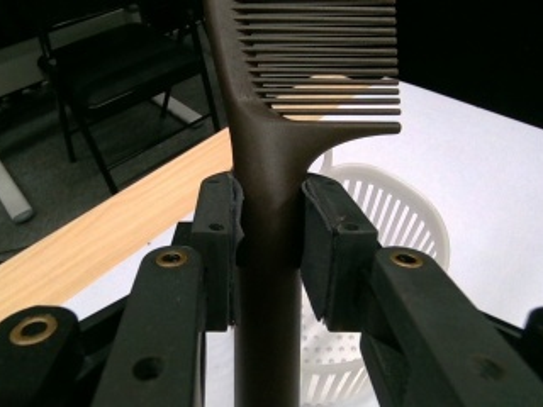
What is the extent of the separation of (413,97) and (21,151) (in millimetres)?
1558

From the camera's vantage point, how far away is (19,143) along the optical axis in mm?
1491

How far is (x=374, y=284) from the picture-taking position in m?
0.07

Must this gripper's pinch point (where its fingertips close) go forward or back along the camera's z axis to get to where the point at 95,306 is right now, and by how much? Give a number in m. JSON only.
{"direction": "forward", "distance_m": 0.167}

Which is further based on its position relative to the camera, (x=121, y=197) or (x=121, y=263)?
(x=121, y=197)

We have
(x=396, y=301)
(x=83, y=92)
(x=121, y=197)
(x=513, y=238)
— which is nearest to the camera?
(x=396, y=301)

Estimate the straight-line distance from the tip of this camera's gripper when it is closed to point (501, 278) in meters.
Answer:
0.27

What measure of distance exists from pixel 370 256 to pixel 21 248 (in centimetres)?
133.2

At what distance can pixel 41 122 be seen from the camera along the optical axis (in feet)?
5.23

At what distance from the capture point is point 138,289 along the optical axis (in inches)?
2.47

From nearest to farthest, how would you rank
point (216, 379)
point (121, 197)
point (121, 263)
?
point (216, 379), point (121, 263), point (121, 197)

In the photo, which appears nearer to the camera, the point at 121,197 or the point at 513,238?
the point at 513,238

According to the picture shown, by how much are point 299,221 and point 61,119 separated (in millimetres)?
1290

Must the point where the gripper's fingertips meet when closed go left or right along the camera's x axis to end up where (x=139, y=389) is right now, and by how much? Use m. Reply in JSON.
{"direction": "left", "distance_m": 0.018}

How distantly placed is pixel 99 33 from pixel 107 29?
0.03 metres

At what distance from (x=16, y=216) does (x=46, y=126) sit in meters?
0.58

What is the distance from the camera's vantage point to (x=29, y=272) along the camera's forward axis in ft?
1.06

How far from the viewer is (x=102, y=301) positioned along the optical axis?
28.2 centimetres

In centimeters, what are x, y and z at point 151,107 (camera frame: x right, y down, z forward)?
(-54.8, -43.8, 164.4)

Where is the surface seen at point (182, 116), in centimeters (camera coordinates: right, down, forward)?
(-38.5, -37.6, 156.0)

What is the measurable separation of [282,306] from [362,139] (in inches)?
13.81

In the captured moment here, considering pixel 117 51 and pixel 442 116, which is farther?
pixel 117 51

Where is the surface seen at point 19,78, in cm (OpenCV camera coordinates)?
(-95.1, -47.1, 131.1)

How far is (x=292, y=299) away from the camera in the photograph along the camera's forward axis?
0.340 ft

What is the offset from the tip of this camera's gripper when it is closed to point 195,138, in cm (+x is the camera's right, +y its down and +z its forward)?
(-31.1, -26.8, 137.3)

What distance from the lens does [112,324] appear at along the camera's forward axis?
69 millimetres

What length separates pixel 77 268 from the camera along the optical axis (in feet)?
1.07
